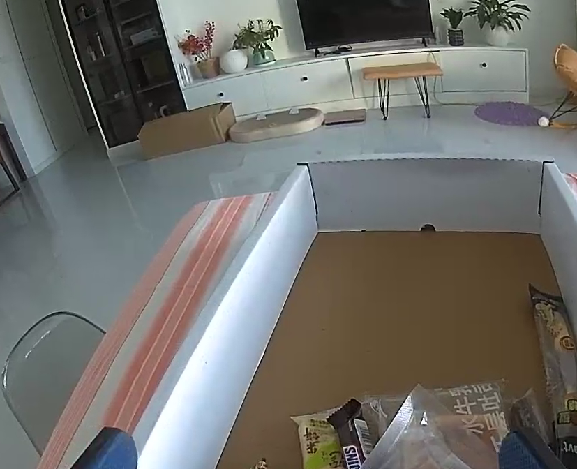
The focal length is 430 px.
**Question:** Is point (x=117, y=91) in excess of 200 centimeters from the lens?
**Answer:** yes

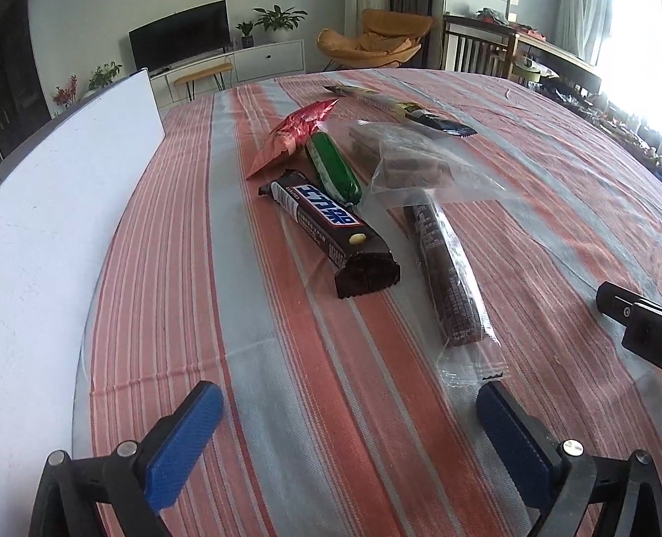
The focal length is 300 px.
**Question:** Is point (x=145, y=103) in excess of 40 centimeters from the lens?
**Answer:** no

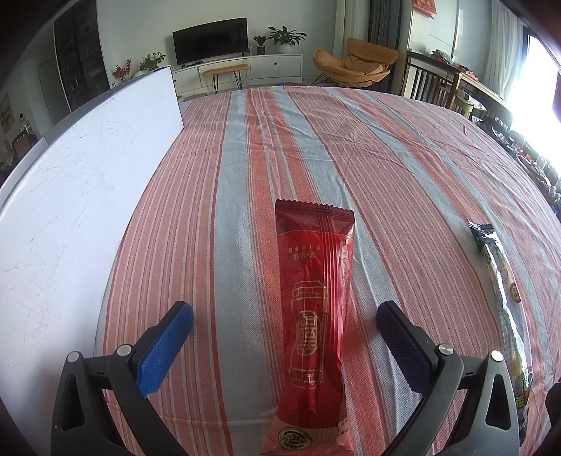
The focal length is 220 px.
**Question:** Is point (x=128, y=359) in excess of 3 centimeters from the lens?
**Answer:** yes

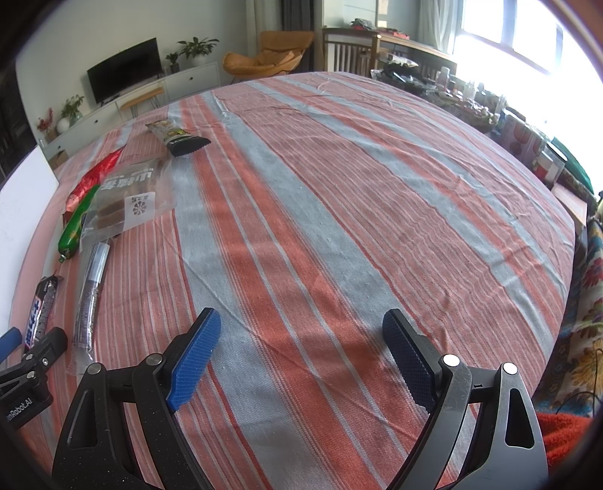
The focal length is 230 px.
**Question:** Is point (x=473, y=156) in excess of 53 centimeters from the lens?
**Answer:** no

